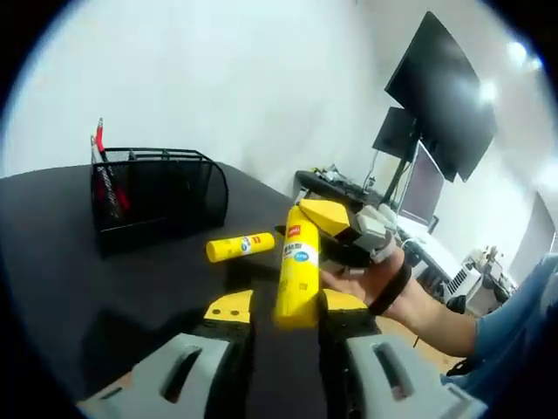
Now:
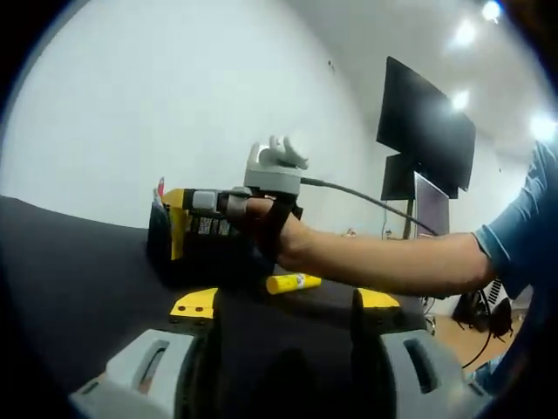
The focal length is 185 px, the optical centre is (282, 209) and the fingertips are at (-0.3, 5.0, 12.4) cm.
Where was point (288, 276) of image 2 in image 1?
[230, 240]
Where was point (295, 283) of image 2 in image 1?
[239, 250]
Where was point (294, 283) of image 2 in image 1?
[238, 249]
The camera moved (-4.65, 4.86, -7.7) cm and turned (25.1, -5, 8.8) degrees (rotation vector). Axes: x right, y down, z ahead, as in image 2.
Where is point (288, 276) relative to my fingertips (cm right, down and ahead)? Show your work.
In image 1: (230, 240)
Lens distortion: small
Without the rotation = (230, 240) rotated by (-25.1, 5, -8.8) degrees = (252, 343)
Shift in y = 343 − 276 = 67 px
Pixels from centre = 343 − 209 = 134 px
Depth = (focal length × move down − pixels from centre × move ahead) ÷ shift = (185 × 4.86 − 134 × (-7.7)) ÷ 67 = (899.1 − (-1031.8)) ÷ 67 = 1930.9 ÷ 67 = 28.8 cm
Right of the camera ≈ 1.0 cm
Down from the camera ≈ 11.0 cm
Offset = (right, down, depth) − fingertips = (1.0, 11.0, 28.8) − (-0.3, 5.0, 12.4) = (1.3, 6.0, 16.4) cm
Would the fingertips close on that exact spot? no
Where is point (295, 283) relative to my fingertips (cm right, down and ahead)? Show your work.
In image 1: (239, 250)
Lens distortion: small
Without the rotation = (239, 250) rotated by (-25.1, 5, -8.8) degrees = (263, 356)
Shift in y = 356 − 283 = 73 px
Pixels from centre = 356 − 209 = 147 px
Depth = (focal length × move down − pixels from centre × move ahead) ÷ shift = (185 × 4.86 − 147 × (-7.7)) ÷ 73 = (899.1 − (-1131.9)) ÷ 73 = 2031 ÷ 73 = 27.8 cm
Right of the camera ≈ 2.0 cm
Down from the camera ≈ 11.9 cm
Offset = (right, down, depth) − fingertips = (2.0, 11.9, 27.8) − (-0.3, 5.0, 12.4) = (2.3, 6.9, 15.4) cm
Would the fingertips close on that exact spot? no
